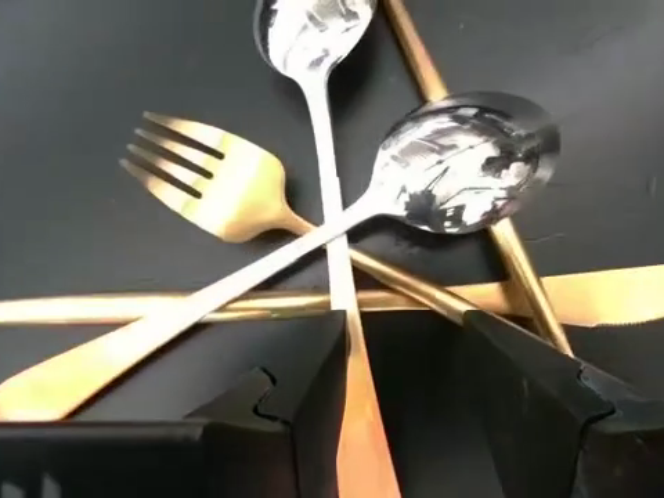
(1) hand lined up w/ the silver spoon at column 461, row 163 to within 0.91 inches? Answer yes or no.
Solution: no
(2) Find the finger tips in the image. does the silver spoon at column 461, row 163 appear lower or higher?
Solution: higher
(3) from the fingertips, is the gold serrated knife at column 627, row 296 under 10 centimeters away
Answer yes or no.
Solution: yes
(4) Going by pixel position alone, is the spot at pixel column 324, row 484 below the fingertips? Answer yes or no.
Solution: yes
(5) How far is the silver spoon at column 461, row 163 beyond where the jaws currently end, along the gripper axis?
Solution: 0.7 centimeters
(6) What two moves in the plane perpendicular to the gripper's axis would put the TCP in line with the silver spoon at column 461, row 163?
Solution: right: 1.2 centimeters; up: 4.0 centimeters
